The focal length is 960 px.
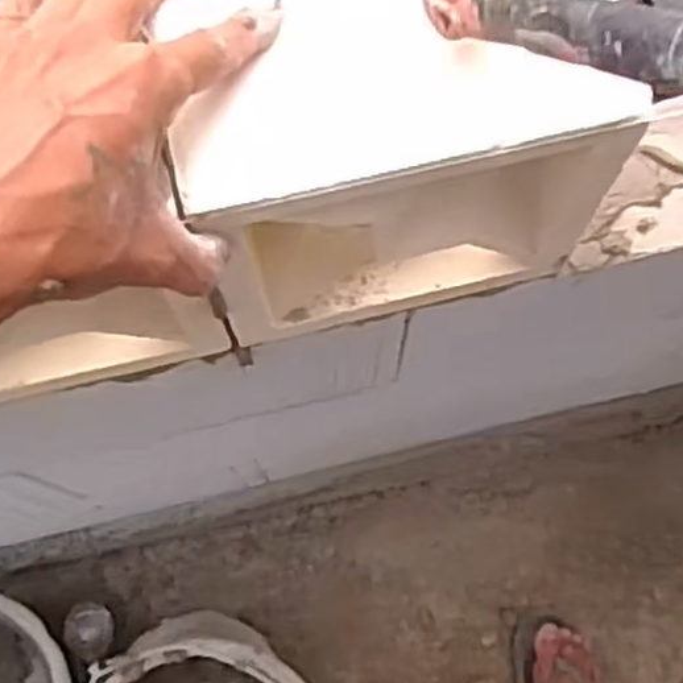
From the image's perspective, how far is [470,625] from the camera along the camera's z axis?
4.110 feet

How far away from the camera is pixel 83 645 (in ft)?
3.739

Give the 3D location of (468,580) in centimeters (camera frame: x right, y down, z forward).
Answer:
(17.0, 31.8, 129.0)

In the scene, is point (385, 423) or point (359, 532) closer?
point (385, 423)

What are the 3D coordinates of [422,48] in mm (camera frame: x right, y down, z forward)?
(35, -125, 405)

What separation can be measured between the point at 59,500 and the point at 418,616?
18.86 inches

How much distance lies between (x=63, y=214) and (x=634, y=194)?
390mm

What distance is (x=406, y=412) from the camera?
1.102 meters

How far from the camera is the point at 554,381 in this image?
1092 millimetres

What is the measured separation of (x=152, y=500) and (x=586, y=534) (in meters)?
0.578

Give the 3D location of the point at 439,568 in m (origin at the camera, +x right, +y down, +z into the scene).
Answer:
(0.129, 0.299, 1.276)

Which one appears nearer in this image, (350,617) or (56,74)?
(56,74)

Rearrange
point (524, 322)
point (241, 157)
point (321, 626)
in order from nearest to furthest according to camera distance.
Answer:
point (241, 157)
point (524, 322)
point (321, 626)

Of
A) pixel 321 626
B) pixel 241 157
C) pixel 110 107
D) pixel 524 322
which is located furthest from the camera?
pixel 321 626

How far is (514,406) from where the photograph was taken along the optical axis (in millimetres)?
1113

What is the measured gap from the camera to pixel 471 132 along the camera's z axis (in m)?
0.395

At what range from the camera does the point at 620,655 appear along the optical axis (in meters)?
1.318

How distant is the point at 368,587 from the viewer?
4.080ft

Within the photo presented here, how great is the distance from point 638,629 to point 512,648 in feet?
0.633

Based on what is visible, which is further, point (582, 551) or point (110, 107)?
point (582, 551)

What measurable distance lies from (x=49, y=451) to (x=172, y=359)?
0.572 meters

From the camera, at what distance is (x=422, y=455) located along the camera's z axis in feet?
3.785

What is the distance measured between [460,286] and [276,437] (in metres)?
0.567
